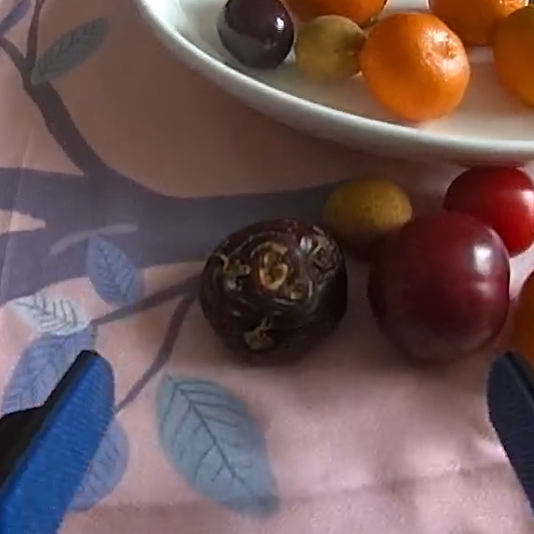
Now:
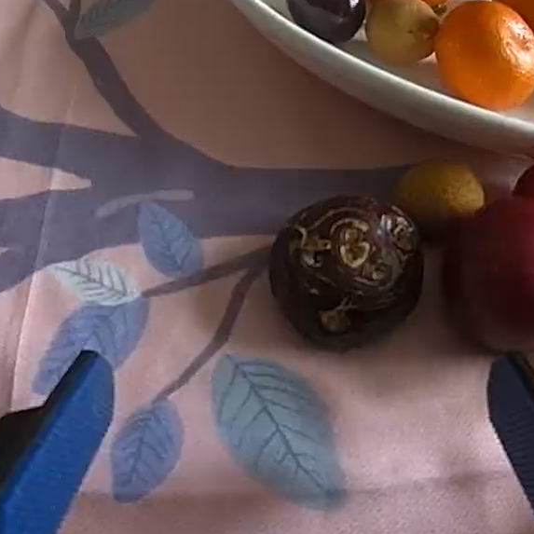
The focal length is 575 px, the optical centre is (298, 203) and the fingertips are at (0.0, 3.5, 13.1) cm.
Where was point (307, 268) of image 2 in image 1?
[229, 293]
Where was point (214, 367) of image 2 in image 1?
[157, 386]
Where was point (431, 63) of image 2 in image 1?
[359, 80]
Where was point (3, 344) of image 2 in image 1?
out of view
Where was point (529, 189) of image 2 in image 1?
[455, 199]
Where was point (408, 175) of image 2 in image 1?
[335, 195]
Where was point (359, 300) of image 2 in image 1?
[278, 320]
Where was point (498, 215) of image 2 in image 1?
[418, 230]
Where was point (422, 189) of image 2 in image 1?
[345, 209]
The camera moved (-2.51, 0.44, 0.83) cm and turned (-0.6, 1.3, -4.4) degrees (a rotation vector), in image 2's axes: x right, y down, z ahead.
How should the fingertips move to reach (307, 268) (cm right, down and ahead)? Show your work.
Same point in image 1: (229, 293)
Lens distortion: small
With the camera's turn undone = (229, 293) rotated by (0.6, -1.3, 4.4) degrees = (209, 281)
Parallax in x = 209 - 307 = -98 px
Pixels from centre = 209 - 298 = -89 px
Depth = (focal length * move right - pixels from centre * move ahead) / parallax = (575 * (-2.51) - (-89) * 0.83) / (-98) = (-1443.25 - (-73.87)) / (-98) = -1369.38 / (-98) = 14.0 cm
Right of the camera = (x - centre x) * depth / focal length = (307 - 298) * 14.0 / 575 = 0.2 cm
Down from the camera = (y - centre y) * depth / focal length = (268 - 203) * 14.0 / 575 = 1.6 cm
Offset = (right, down, depth) - fingertips = (0.2, 1.6, 14.0) - (0.0, 3.5, 13.1) = (0.2, -1.9, 0.9) cm
Would closing now pinch that exact spot? maybe
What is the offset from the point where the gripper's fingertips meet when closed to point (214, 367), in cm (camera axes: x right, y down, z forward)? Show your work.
Same point in image 1: (157, 386)
Lens distortion: too large to triangulate
Depth by eye ≈ 14.1 cm
Right of the camera ≈ -2.1 cm
Down from the camera ≈ 4.2 cm
Offset = (right, down, depth) - fingertips = (-2.1, 4.2, 14.1) - (0.0, 3.5, 13.1) = (-2.1, 0.7, 1.0) cm
Would closing now pinch that exact spot? maybe
